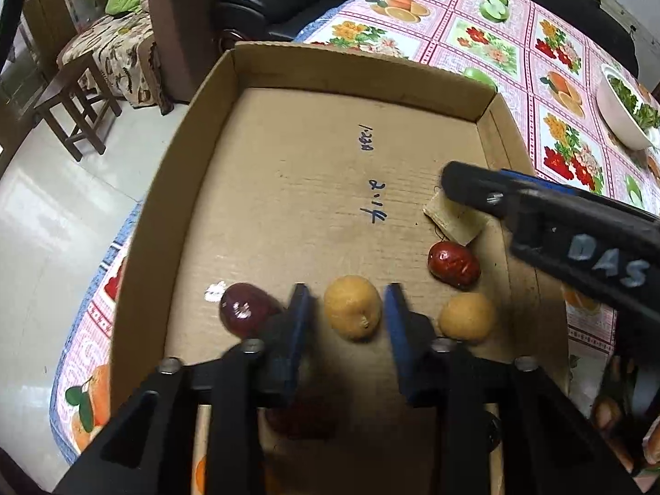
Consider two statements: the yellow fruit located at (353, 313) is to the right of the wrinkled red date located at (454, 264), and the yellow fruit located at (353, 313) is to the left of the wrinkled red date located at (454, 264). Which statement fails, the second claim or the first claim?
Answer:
the first claim
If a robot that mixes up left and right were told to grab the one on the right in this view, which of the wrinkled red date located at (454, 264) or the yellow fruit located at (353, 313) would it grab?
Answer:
the yellow fruit
